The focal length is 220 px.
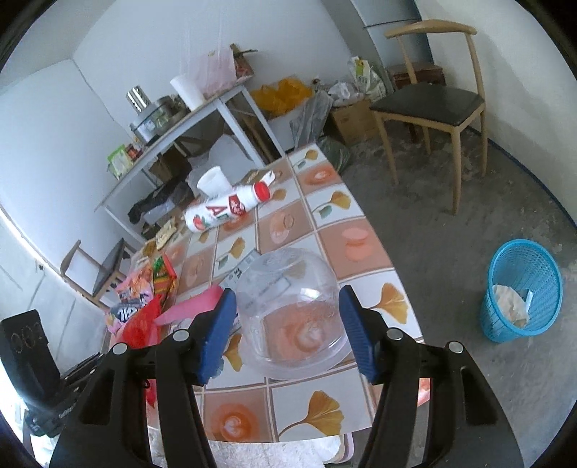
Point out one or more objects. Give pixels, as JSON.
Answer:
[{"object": "clear plastic cup", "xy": [292, 317]}, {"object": "blue basket", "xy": [519, 292]}]

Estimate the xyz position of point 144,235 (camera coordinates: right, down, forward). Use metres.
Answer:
(-1.174, -0.025, 1.581)

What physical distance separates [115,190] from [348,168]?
141.7cm

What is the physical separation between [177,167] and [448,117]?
207.8 centimetres

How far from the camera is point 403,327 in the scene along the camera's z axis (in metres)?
0.19

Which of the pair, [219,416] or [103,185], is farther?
[103,185]

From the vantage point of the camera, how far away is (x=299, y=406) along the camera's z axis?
6.62 inches

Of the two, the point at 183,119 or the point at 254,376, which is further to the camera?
the point at 183,119

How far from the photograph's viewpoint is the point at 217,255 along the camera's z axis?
1.350ft

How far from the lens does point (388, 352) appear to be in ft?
0.22

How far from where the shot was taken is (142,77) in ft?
4.88

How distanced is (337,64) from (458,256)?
1.89 metres

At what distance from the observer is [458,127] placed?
43.3cm

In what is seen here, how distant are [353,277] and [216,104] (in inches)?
34.21

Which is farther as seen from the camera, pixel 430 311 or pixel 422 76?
pixel 422 76

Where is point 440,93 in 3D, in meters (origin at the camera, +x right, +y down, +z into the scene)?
(0.594, -0.558, 0.554)

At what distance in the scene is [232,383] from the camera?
0.22 metres

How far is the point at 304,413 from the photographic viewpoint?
0.16m
